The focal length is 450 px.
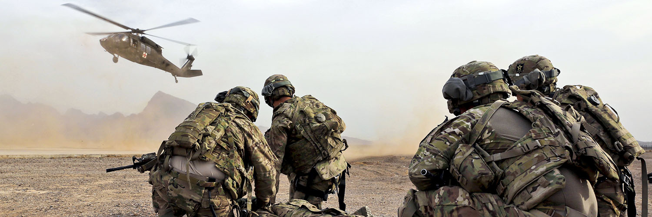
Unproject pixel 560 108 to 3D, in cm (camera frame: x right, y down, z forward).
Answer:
(149, 0, 285)

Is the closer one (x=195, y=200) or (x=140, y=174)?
(x=195, y=200)

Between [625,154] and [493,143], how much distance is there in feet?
8.31

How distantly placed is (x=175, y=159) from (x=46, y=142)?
37.2 metres

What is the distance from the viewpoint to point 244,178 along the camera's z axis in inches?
182

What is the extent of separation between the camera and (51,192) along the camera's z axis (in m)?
8.77

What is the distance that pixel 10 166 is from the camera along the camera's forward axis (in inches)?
515

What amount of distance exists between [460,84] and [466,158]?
707mm

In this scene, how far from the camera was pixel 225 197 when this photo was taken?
14.7 feet

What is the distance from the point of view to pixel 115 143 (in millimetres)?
38406

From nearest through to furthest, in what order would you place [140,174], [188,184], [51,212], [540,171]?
[540,171] < [188,184] < [51,212] < [140,174]

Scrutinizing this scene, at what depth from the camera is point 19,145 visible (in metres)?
33.2

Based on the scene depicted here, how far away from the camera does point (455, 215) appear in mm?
2631

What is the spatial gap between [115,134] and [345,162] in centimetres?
4082

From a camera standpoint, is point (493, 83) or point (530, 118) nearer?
point (530, 118)

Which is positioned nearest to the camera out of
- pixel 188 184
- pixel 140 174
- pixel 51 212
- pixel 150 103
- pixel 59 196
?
pixel 188 184

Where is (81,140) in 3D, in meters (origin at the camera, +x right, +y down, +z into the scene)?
(-20.98, 2.74, 38.38)

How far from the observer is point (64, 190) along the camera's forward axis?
904 centimetres

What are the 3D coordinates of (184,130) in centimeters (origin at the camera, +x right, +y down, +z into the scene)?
(-136, 21, 430)

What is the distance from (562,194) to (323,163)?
142 inches

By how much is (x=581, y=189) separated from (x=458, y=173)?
2.26 ft

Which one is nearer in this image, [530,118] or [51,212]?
[530,118]

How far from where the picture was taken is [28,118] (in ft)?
123
